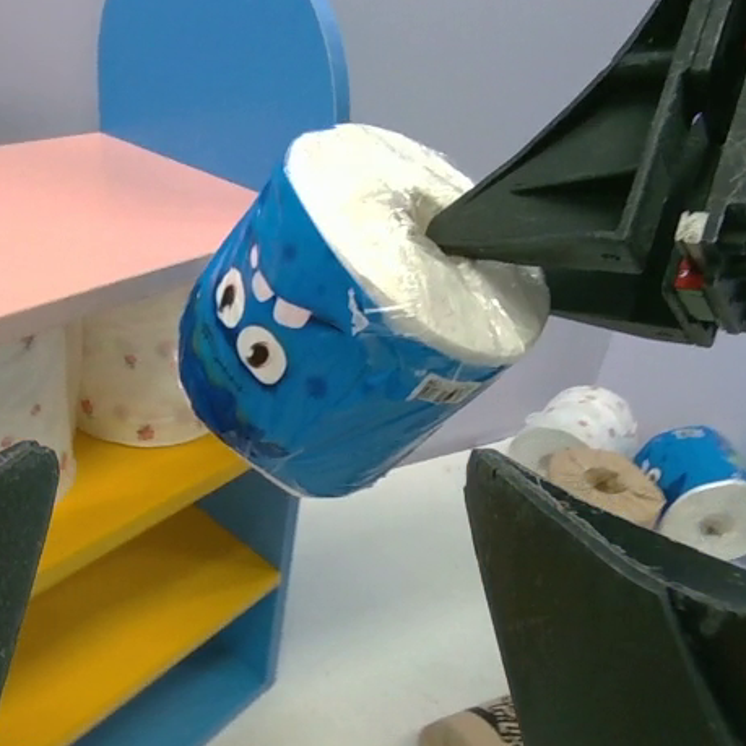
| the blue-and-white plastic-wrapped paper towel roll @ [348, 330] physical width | 10.6 cm. |
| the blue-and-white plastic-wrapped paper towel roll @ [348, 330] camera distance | 21.7 cm. |
